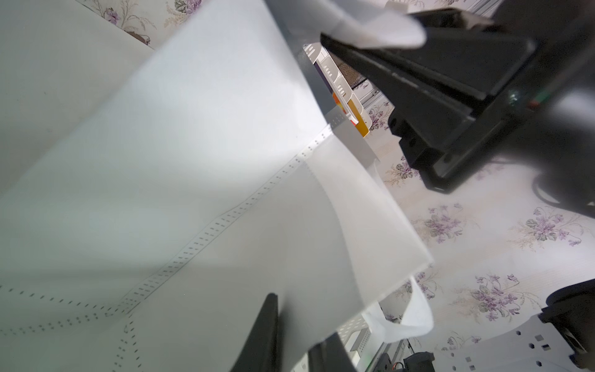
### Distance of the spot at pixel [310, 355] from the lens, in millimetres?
The camera sees the spot at pixel [310, 355] at a depth of 66 mm.

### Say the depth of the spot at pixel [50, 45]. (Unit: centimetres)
From where the picture was taken, the spot at pixel [50, 45] is about 29 cm away.

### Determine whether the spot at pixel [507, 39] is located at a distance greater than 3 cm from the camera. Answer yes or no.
Yes.

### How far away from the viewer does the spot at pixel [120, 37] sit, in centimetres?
The spot at pixel [120, 37] appears at a camera distance of 39 cm.

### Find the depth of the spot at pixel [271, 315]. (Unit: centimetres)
In this image, the depth of the spot at pixel [271, 315] is roughly 8 cm.

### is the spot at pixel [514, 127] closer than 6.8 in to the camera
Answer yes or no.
Yes.

